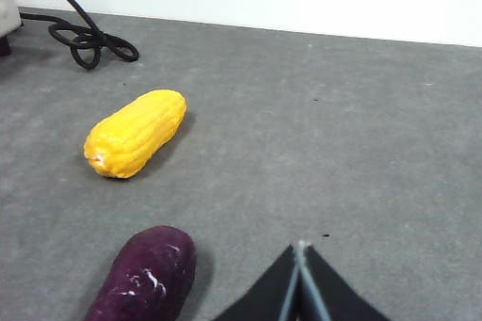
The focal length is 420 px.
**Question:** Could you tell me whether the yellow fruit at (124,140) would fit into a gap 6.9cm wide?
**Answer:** yes

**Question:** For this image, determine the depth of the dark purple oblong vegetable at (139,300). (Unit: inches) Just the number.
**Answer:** 8

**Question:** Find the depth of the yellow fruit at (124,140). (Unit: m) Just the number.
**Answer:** 0.33

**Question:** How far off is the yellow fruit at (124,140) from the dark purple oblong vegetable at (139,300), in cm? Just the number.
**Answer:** 16

